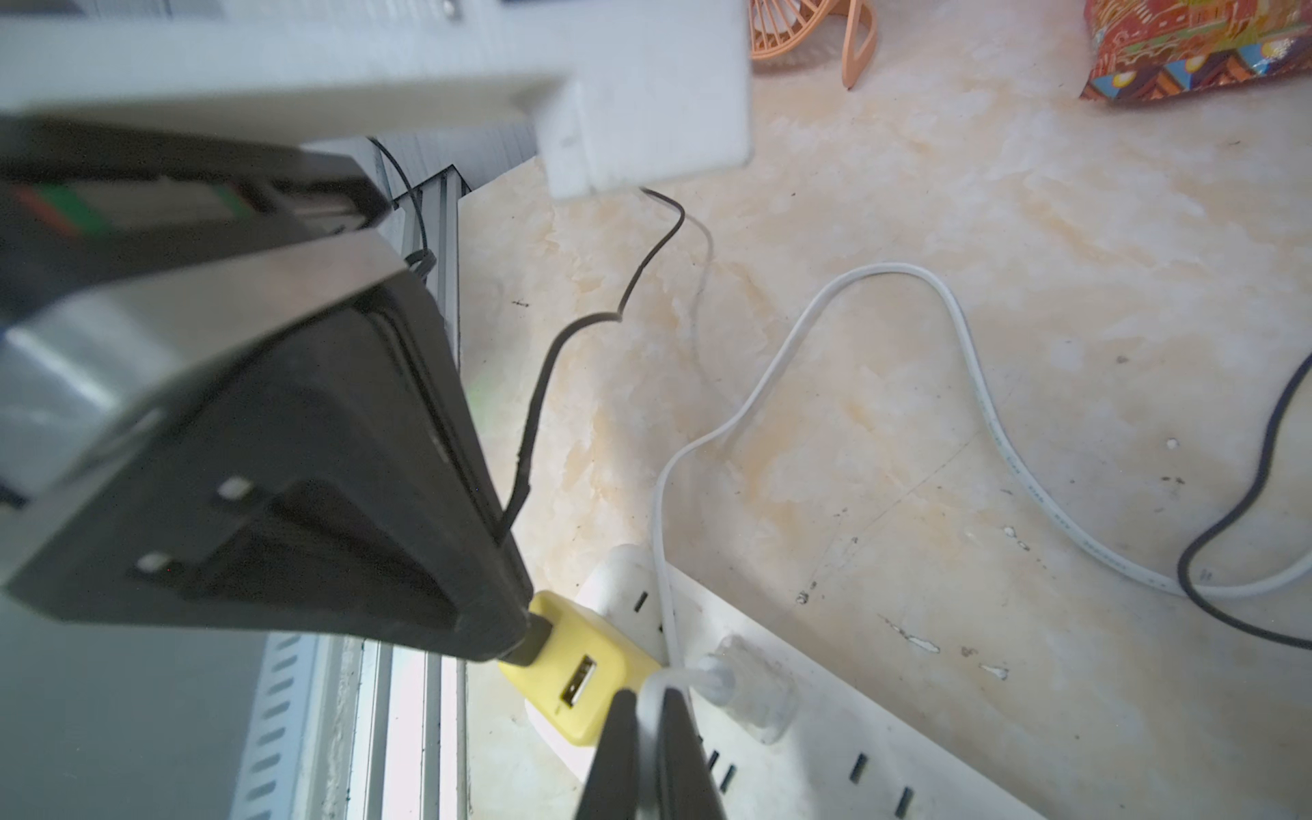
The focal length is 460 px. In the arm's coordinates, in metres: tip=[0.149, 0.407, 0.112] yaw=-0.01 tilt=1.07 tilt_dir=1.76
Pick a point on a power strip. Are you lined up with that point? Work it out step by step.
Power strip: pixel (838, 708)
Where the gripper would land, going straight down: (723, 713)
Gap right in the image ≈ 0.036 m
Gap up in the image ≈ 0.001 m
Image right, in the arm's axes = (cos(yaw), sin(yaw)) = (cos(-0.01), sin(-0.01)) = (1.000, -0.010)
Image up, in the arm's axes = (-sin(yaw), cos(yaw)) = (0.010, 1.000)
Move = gap right × image right + gap up × image up = 0.036 × (1.000, -0.010) + 0.001 × (0.010, 1.000) = (0.036, 0.001) m
Goal = tip + move = (0.149, 0.407) + (0.036, 0.001) = (0.185, 0.408) m
Distance to move = √(0.036² + 0.001²) = 0.036 m
Lined up (within 0.02 m)? 0.036 ≥ 0.02, so no
